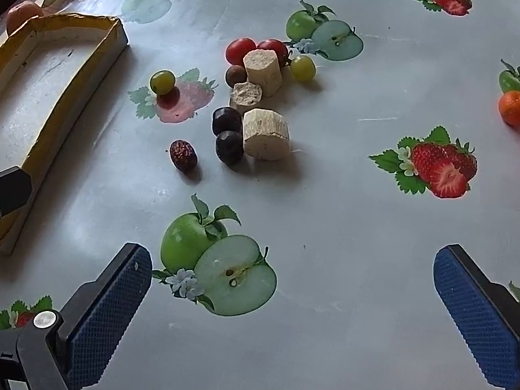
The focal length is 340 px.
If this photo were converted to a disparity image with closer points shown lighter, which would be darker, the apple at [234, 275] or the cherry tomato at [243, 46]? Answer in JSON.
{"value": "the cherry tomato"}

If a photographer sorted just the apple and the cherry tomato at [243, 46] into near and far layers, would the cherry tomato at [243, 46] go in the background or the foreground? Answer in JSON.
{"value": "the background"}

